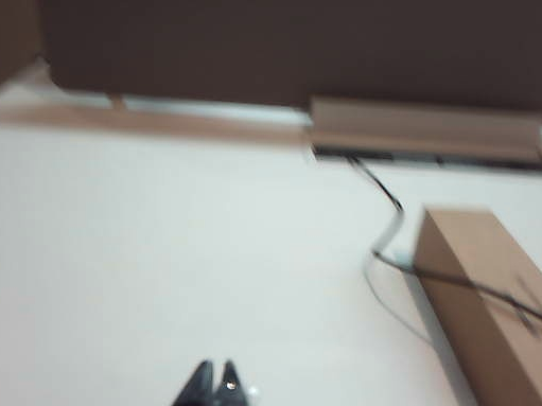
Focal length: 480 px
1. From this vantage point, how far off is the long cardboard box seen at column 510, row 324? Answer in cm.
It's about 33.8 cm away.
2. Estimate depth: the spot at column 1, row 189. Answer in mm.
It's roughly 557 mm from the lens.
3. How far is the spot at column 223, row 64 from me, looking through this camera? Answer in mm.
It's 762 mm away.
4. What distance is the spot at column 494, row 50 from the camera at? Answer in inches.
29.5 in.
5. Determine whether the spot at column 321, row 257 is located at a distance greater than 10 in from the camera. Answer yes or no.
Yes.
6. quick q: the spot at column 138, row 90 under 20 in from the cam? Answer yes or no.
No.
